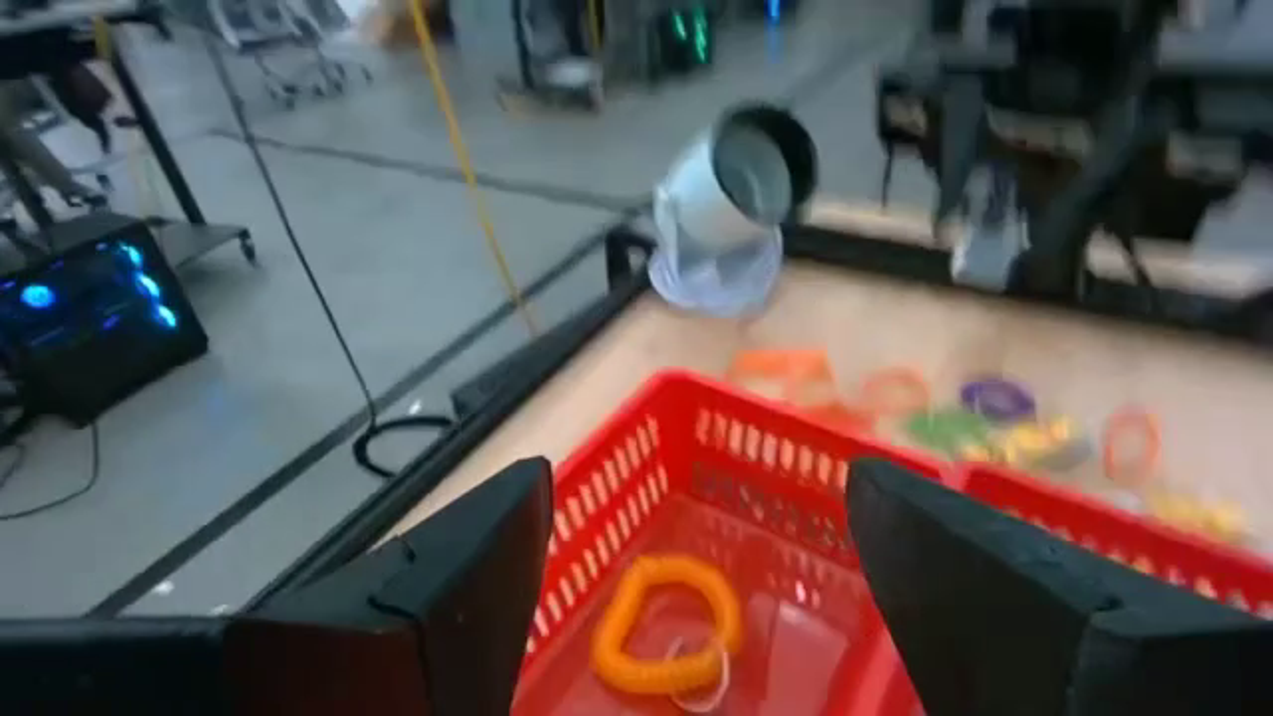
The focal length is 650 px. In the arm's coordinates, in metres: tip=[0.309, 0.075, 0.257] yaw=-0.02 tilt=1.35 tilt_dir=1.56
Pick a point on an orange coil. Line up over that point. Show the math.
Orange coil: at (679, 675)
Spot straight below the gripper: below the image
Offset right in the image: about -0.001 m
Offset up in the image: about 0.041 m
Image right, in the arm's axes = (cos(yaw), sin(yaw)) = (cos(-0.02), sin(-0.02)) = (1.000, -0.020)
Image up, in the arm's axes = (-sin(yaw), cos(yaw)) = (0.020, 1.000)
Move = offset right * image right + offset up * image up = -0.001 * (1.000, -0.020) + 0.041 * (0.020, 1.000) = (0.000, 0.041) m
New position = tip + move = (0.309, 0.075) + (0.000, 0.041) = (0.309, 0.116) m
Distance to move = sqrt(0.000^2 + 0.041^2) = 0.041 m
Lined up before moving (within 0.02 m)? 0.041 >= 0.02, so no
